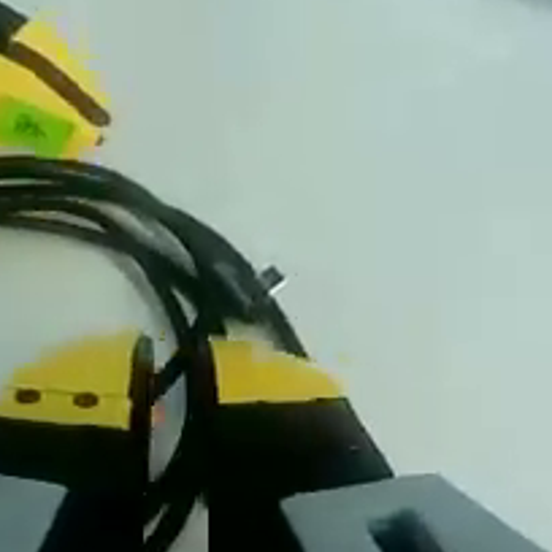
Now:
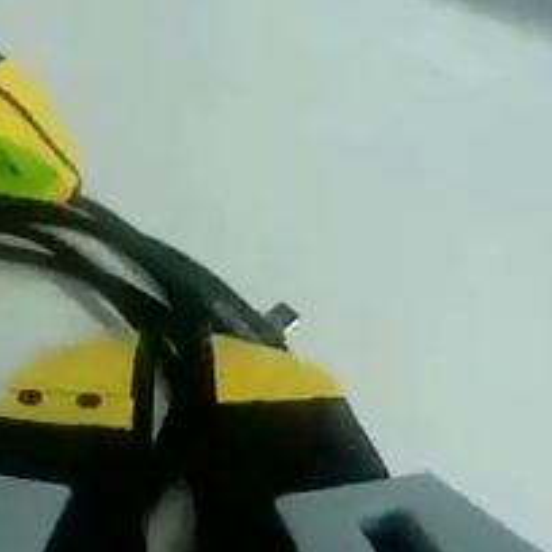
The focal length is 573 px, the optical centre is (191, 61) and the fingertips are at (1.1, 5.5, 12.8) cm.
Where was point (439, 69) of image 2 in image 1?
[462, 49]
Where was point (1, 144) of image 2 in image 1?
[24, 110]
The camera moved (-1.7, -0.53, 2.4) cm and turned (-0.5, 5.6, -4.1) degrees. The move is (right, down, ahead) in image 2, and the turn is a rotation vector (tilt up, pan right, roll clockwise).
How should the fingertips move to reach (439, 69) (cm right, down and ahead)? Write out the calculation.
Match in image 1: (462, 49)
Lens distortion: too large to triangulate
Depth by eye ≈ 33.8 cm
Right of the camera ≈ 15.7 cm
Down from the camera ≈ 0.5 cm
Offset = (right, down, depth) - fingertips = (15.7, 0.5, 33.8) - (1.1, 5.5, 12.8) = (14.6, -5.0, 21.0) cm
Between the fingers? no
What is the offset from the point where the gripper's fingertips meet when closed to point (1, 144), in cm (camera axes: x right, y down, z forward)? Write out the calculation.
Match in image 1: (24, 110)
Lens distortion: too large to triangulate
Depth by eye ≈ 15.6 cm
Right of the camera ≈ -5.4 cm
Down from the camera ≈ 2.4 cm
Offset = (right, down, depth) - fingertips = (-5.4, 2.4, 15.6) - (1.1, 5.5, 12.8) = (-6.5, -3.1, 2.8) cm
Between the fingers? no
